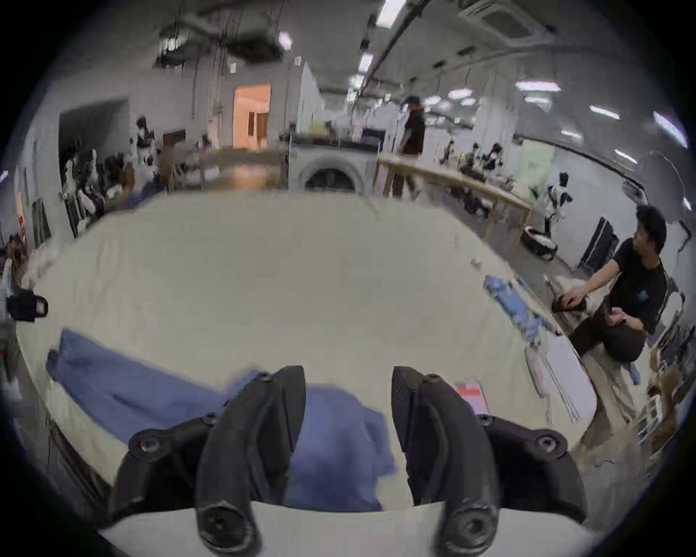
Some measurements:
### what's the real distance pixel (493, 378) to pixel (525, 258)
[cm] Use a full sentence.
distance from pixel (493, 378) to pixel (525, 258) is roughly 325.1 centimetres

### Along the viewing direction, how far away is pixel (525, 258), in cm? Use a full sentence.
The camera is separated from pixel (525, 258) by 235.8 centimetres.

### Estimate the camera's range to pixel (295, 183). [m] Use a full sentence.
From where the picture was taken, pixel (295, 183) is about 1.292 metres away.

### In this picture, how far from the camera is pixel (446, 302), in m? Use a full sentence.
Pixel (446, 302) lies at roughly 0.409 metres from the camera.

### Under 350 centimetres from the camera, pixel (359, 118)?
no

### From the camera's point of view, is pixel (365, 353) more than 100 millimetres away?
yes

